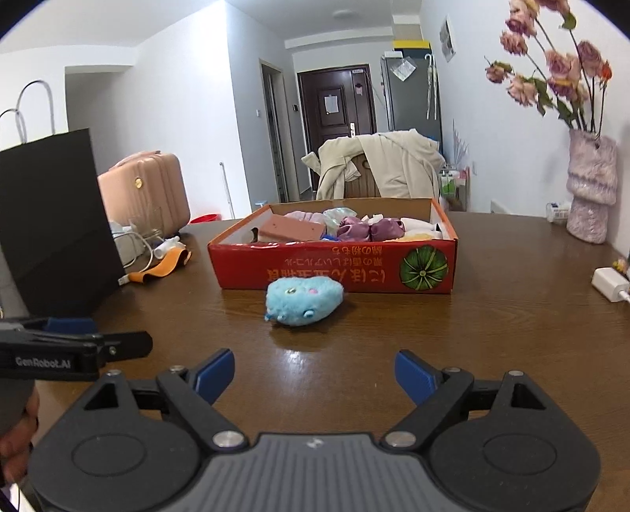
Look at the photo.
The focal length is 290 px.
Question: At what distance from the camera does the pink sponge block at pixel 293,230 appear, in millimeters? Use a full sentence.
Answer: The camera sees the pink sponge block at pixel 293,230 at a depth of 467 mm.

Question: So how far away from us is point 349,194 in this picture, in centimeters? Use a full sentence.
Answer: Point 349,194 lies at roughly 115.8 cm from the camera.

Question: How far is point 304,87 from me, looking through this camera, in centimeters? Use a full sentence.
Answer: The distance between the lens and point 304,87 is 396.0 cm.

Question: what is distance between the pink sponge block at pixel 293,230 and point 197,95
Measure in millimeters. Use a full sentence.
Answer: The distance of the pink sponge block at pixel 293,230 from point 197,95 is about 2894 mm.

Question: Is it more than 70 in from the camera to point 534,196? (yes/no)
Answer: No

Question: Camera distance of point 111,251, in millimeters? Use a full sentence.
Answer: In this image, the depth of point 111,251 is roughly 459 mm.

